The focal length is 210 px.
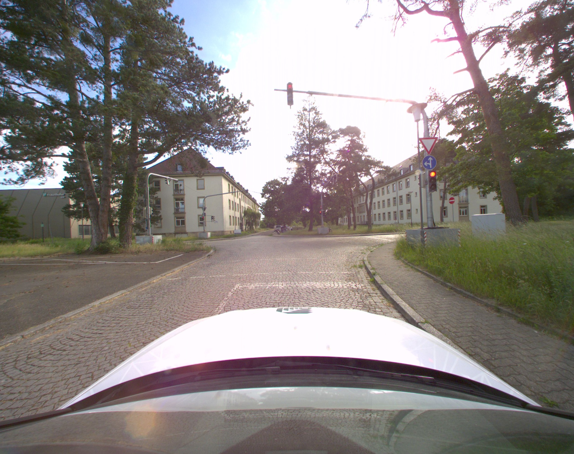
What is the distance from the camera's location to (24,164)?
10184 mm

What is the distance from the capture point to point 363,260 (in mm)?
8665

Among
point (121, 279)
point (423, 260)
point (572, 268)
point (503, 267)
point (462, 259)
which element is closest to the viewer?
point (572, 268)

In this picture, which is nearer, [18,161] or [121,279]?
[121,279]

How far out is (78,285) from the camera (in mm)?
6175

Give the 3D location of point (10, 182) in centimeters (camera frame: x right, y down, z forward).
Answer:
(-1851, -278, 1415)

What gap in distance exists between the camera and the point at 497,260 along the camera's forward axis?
4060 millimetres

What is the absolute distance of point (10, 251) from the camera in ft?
49.0

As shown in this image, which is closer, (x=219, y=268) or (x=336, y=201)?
(x=219, y=268)

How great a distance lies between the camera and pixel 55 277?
23.6 feet

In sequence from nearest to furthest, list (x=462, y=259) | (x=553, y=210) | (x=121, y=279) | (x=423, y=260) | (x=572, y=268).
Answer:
(x=572, y=268)
(x=462, y=259)
(x=423, y=260)
(x=121, y=279)
(x=553, y=210)

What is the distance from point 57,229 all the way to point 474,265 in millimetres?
59559

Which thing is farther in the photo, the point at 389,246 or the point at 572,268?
the point at 389,246

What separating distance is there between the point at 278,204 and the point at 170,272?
4223 centimetres

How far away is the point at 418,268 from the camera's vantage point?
6.30 m

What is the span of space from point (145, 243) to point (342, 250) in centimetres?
1445

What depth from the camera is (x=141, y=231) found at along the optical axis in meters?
35.1

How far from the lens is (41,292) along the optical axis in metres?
5.54

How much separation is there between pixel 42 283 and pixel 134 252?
7.30m

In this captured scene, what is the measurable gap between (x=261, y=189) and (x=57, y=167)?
40.3 meters

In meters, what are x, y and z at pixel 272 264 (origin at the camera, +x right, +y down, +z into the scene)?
(-0.74, 1.50, 8.39)

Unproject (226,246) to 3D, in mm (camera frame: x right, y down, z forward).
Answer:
(-5368, 1727, 17985)

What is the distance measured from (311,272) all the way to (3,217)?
4459 centimetres
